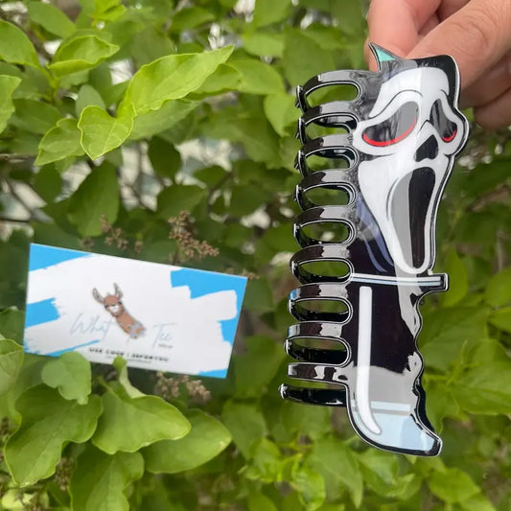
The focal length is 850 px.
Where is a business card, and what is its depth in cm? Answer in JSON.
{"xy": [131, 311], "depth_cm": 34.3}
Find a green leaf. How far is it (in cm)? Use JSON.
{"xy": [171, 79], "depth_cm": 29.2}
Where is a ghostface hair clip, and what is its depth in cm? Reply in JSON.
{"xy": [373, 243], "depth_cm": 29.6}
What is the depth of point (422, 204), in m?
0.296
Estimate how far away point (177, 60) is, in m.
0.290
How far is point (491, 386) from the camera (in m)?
0.366
